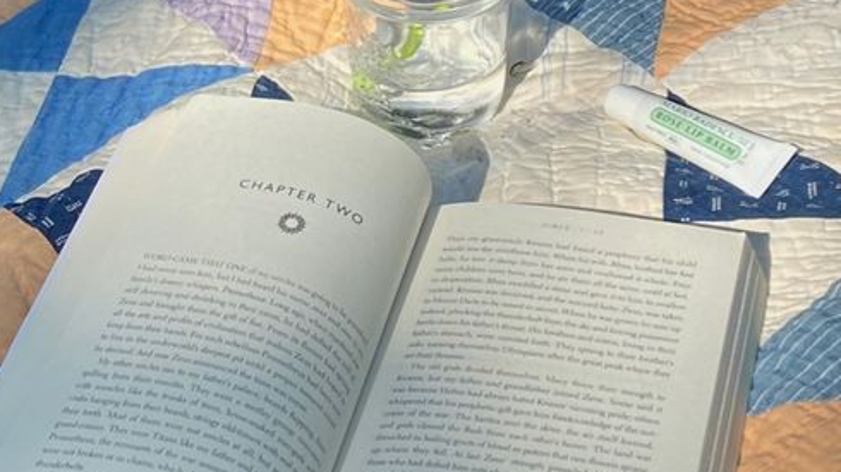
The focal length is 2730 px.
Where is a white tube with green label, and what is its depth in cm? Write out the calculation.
Location: (701, 138)
Edge pixels: (606, 96), (778, 172)
Apparent span = sqrt((778 - 606)**2 + (172 - 96)**2) = 188 px
Real span ~ 7.8 cm
Depth = focal length * real span / apparent span = 2730 * 7.8 / 188 = 113.3 cm
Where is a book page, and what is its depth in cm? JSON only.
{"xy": [206, 332], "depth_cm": 101.1}
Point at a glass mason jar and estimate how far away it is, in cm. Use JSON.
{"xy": [426, 4], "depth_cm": 111.8}
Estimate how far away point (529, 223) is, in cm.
106.5
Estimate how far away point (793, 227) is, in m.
1.098
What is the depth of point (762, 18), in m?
1.203
